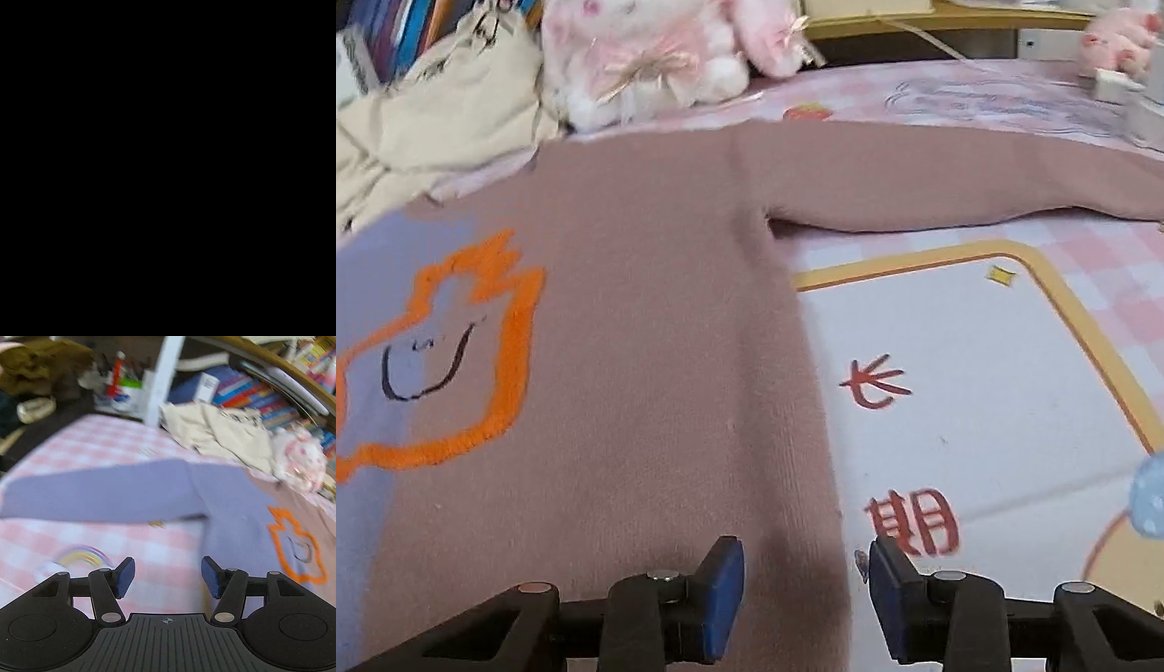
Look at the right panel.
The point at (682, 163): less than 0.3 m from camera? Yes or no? no
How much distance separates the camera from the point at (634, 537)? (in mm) 181 mm, roughly.
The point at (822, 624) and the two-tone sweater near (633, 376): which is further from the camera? It would be the two-tone sweater near (633, 376).
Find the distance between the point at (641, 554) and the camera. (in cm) The point at (641, 554) sits about 17.6 cm away.
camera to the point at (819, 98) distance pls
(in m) Depth: 0.445 m.
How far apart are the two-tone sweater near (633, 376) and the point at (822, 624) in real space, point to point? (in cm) Approximately 12.6 cm.
